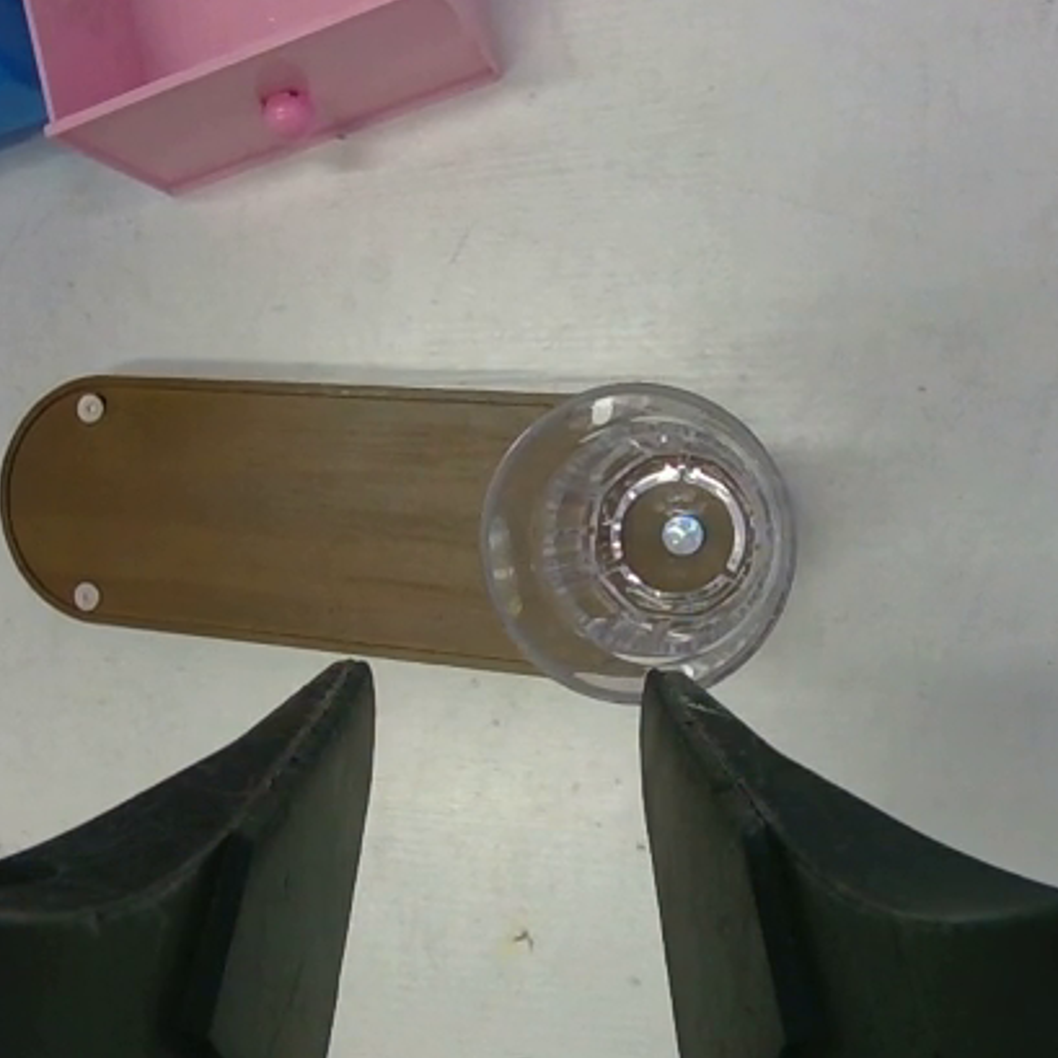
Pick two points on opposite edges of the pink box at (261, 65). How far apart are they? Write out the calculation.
True size: about 16.1 cm
Endpoints: (40, 65), (495, 65)
Size in pixels = 495 - 40 = 455 px
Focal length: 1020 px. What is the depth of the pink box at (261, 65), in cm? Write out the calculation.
Depth = focal length * true size / size in pixels = 1020 * 16.1 / 455 = 36.1 cm
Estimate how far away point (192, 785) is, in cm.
9.6
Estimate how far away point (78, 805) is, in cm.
45.0
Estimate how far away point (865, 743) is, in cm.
36.3
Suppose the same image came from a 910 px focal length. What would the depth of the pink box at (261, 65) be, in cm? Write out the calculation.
Depth = focal length * true size / size in pixels = 910 * 16.1 / 455 = 32.2 cm
